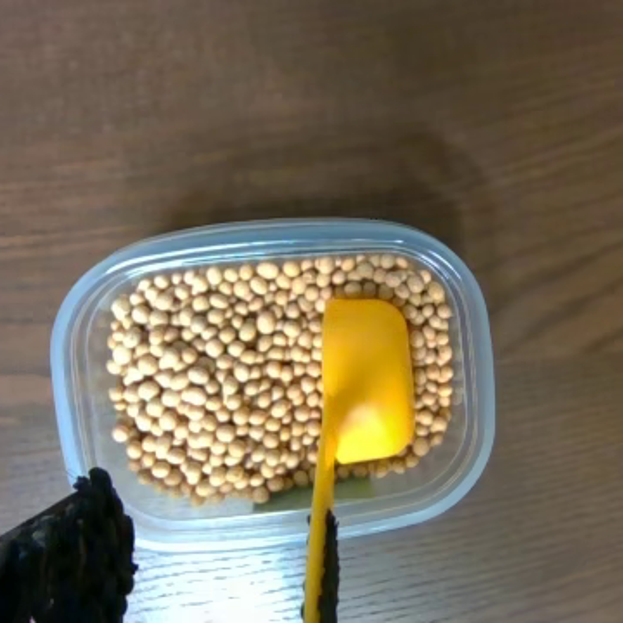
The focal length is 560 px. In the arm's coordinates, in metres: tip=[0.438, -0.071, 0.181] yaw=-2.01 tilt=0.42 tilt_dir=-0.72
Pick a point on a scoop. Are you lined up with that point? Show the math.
Scoop: pixel (367, 430)
Spot straight below the gripper: (350, 396)
Error right in the picture ≈ 0.007 m
Error up in the picture ≈ -0.013 m
Picture right, in the arm's axes = (cos(yaw), sin(yaw)) = (cos(-2.01), sin(-2.01)) = (-0.425, -0.905)
Picture up, in the arm's axes = (-sin(yaw), cos(yaw)) = (0.905, -0.425)
Move = error right × picture right + error up × picture up = 0.007 × (-0.425, -0.905) + (-0.013) × (0.905, -0.425) = (-0.015, -0.001) m
Target = tip + move = (0.438, -0.071) + (-0.015, -0.001) = (0.423, -0.072) m
Length of the move = √((-0.015)² + (-0.001)²) = 0.015 m
Lined up (within 0.02 m)? 0.015 < 0.02, so yes
